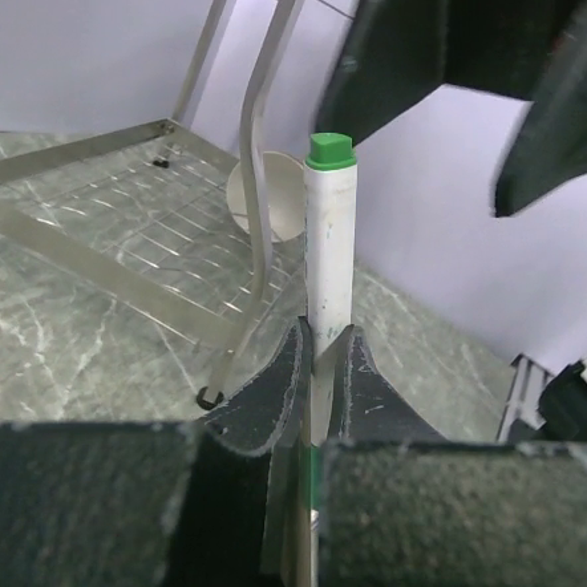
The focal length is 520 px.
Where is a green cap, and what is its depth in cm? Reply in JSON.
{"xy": [331, 152], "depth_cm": 11.9}
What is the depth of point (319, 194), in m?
0.122
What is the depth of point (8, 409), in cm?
36.0
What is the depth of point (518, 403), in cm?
70.3
